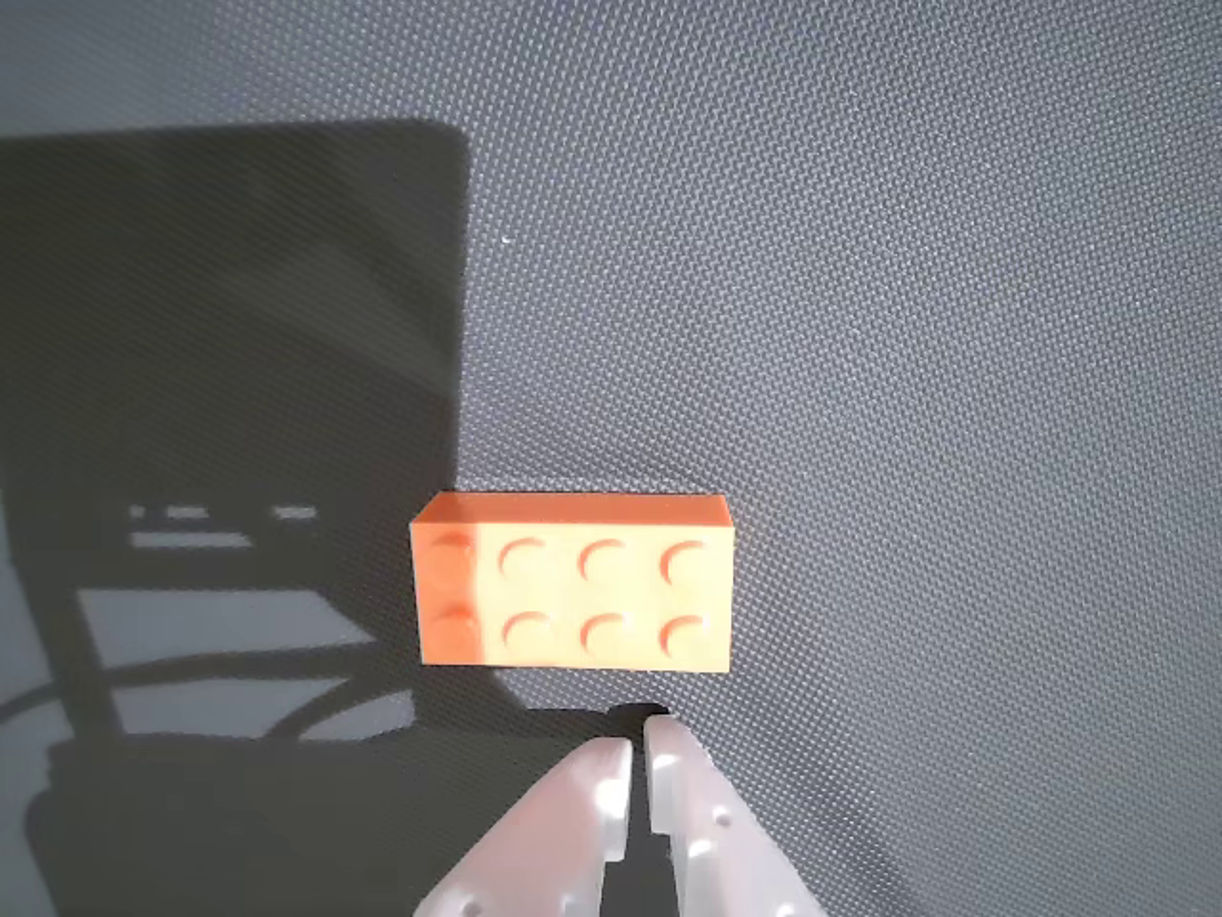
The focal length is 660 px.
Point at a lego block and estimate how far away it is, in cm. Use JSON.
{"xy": [579, 581], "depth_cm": 7.5}
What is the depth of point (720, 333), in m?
0.076
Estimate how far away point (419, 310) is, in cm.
7.8
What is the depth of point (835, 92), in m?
0.070
